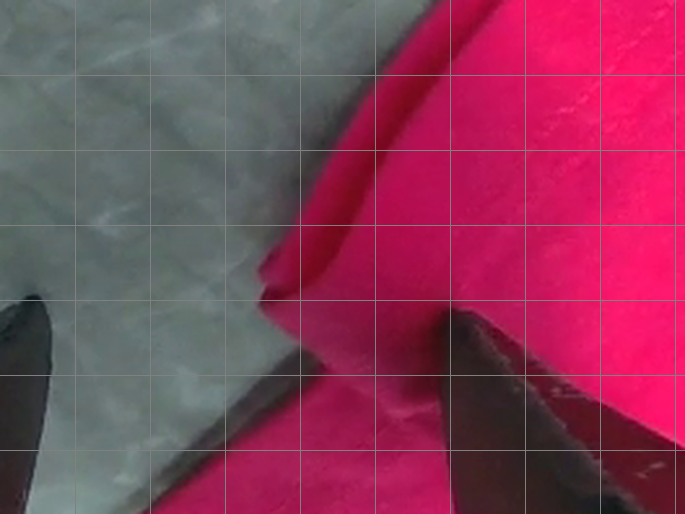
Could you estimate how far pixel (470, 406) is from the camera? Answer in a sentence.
The image puts pixel (470, 406) at a depth of 12.6 cm.
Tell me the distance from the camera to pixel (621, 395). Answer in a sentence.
Seen from the camera, pixel (621, 395) lies at a depth of 17.6 cm.
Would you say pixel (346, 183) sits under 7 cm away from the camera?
No
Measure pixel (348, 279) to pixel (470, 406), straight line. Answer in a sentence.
The straight-line distance between pixel (348, 279) and pixel (470, 406) is 3.3 cm.
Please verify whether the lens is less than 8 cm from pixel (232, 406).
No
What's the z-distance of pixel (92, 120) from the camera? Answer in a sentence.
Seen from the camera, pixel (92, 120) lies at a depth of 13.4 cm.
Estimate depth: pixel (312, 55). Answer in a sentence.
The camera sees pixel (312, 55) at a depth of 13.5 cm.
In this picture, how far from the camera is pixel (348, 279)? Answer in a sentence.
The scene depth at pixel (348, 279) is 15.1 cm.
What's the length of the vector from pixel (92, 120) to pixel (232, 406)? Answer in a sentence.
A string stretched from pixel (92, 120) to pixel (232, 406) would measure 5.5 cm.
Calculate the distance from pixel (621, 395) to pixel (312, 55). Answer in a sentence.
Between pixel (621, 395) and pixel (312, 55), the distance is 8.3 cm.
